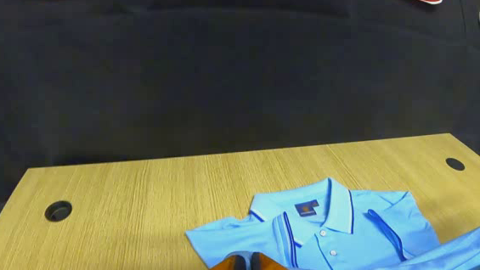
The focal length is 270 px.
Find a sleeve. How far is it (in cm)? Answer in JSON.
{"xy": [232, 235], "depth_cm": 36.4}
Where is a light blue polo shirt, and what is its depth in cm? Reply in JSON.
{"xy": [352, 238], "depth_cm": 36.3}
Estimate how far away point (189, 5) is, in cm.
35.2
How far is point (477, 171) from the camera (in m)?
0.504
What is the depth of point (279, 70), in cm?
45.7
